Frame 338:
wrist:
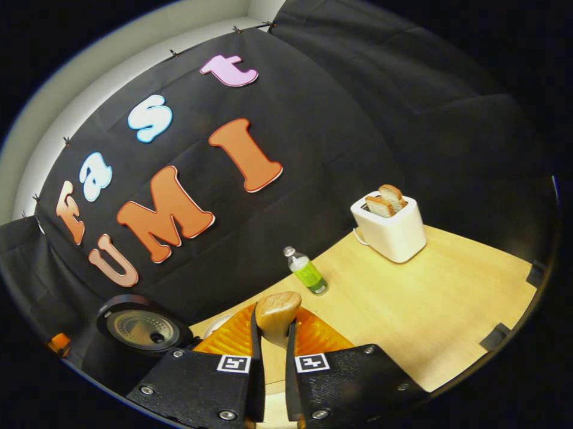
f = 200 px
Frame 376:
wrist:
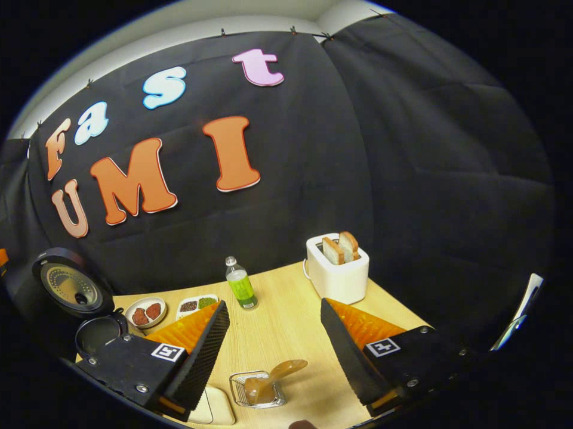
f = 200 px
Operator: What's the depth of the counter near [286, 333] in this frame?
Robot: 385 mm
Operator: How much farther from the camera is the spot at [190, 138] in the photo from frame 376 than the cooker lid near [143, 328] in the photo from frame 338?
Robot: 292 mm
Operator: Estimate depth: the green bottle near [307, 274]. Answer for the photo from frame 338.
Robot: 512 mm
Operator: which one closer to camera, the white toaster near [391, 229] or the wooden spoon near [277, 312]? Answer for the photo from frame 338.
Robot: The wooden spoon
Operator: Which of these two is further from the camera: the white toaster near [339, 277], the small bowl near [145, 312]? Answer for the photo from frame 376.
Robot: The small bowl
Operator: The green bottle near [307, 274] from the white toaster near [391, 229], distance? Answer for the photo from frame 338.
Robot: 267 mm
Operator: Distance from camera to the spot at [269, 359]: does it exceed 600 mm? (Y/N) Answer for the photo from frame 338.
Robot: N
